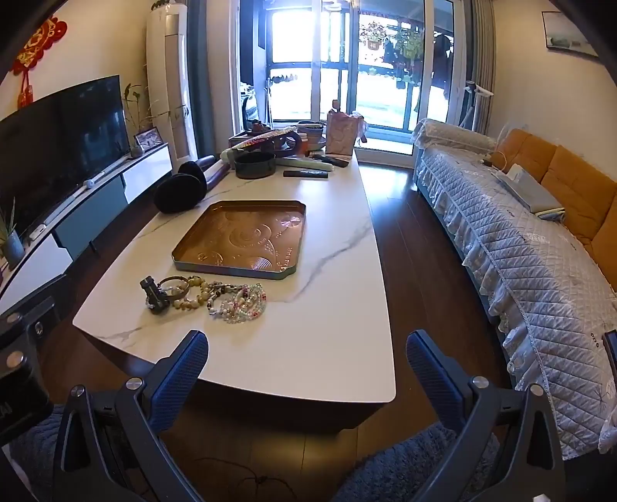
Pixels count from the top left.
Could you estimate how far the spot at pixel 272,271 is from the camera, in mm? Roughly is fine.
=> Approximately 397 mm
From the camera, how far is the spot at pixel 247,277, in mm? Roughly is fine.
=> Approximately 408 mm
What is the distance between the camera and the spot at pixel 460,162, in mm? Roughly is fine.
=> Approximately 1086 mm
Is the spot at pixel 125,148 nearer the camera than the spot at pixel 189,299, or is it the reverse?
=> The spot at pixel 189,299
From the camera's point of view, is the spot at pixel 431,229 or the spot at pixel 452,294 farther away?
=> The spot at pixel 431,229
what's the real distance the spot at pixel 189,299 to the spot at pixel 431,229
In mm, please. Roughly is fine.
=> Approximately 1348 mm
